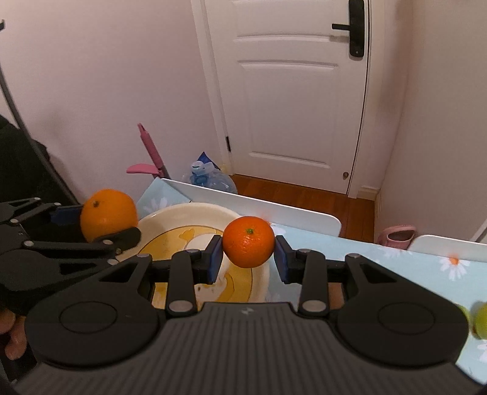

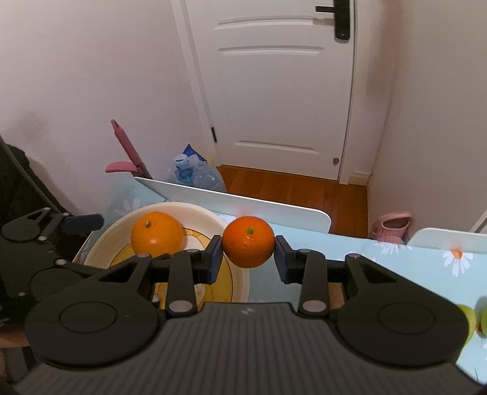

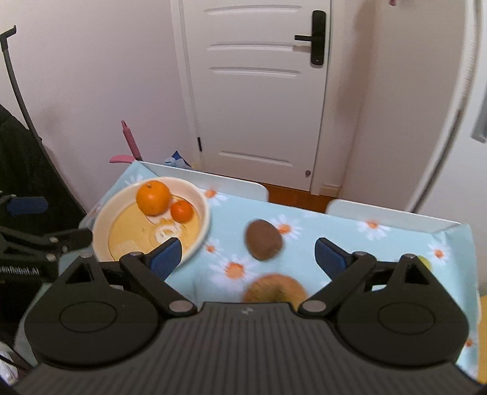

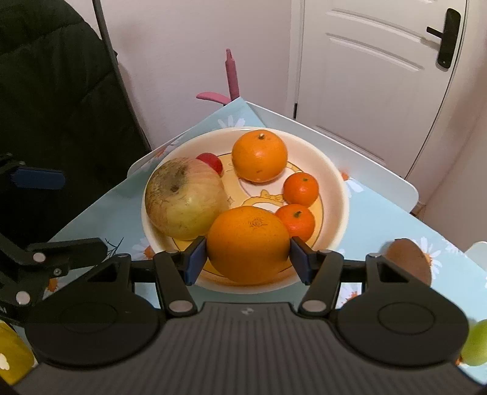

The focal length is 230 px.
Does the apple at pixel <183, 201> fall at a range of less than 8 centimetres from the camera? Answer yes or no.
no
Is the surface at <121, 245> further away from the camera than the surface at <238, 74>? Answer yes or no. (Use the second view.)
no
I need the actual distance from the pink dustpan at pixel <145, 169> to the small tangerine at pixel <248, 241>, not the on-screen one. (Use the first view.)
~46.2 centimetres
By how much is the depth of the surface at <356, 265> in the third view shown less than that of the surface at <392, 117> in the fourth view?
81.3 centimetres
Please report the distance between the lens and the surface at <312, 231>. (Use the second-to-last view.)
~33.9 centimetres
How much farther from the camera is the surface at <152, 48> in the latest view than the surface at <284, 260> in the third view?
25.2 centimetres
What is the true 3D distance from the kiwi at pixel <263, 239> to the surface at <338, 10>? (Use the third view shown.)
~102.8 centimetres
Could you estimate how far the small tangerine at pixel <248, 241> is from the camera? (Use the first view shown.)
~12.6 centimetres
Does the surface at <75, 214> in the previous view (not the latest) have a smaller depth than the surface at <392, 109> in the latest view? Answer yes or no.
yes
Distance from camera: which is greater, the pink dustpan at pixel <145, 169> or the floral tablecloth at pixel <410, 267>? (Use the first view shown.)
the pink dustpan
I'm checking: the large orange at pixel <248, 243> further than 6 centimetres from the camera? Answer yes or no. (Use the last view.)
yes
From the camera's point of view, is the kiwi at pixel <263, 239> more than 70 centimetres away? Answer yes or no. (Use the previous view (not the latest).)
no
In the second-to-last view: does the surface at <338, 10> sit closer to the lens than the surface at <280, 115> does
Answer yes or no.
yes
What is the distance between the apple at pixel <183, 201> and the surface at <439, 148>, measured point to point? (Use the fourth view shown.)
~115.8 centimetres
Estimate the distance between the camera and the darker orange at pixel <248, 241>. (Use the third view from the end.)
~12.6 centimetres
